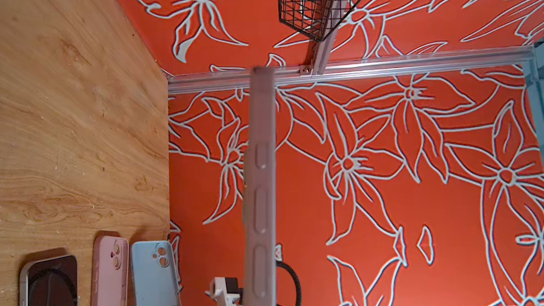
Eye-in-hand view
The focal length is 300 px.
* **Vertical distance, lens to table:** 9.2 inches
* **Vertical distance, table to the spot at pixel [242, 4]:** 8.2 inches
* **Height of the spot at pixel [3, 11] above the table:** 0.0 inches
